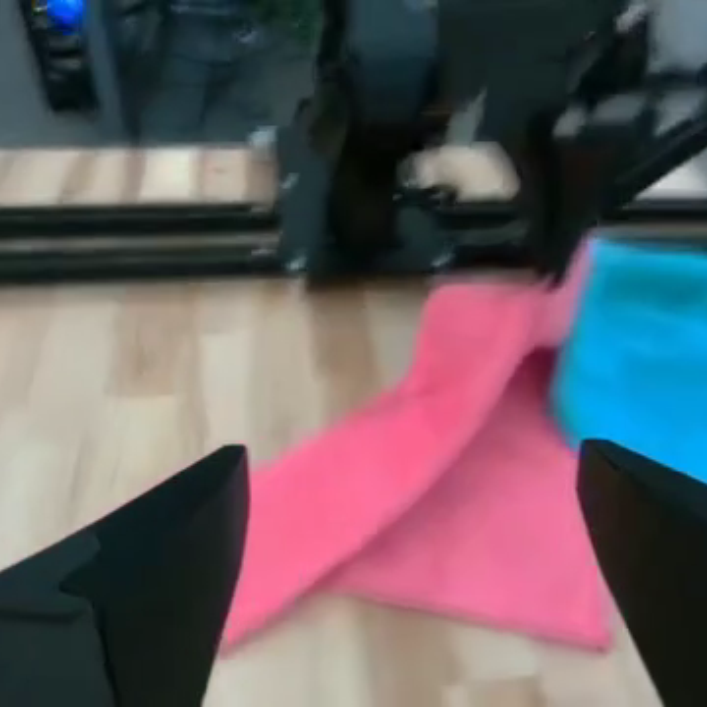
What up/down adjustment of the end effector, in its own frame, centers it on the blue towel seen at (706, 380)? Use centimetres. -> 9.0 down
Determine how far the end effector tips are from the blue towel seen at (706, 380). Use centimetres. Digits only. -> 35.5
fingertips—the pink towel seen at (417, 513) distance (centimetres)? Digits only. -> 25.3
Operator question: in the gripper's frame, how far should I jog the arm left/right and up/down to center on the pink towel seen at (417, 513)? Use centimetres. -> 2.6 right; 14.4 down
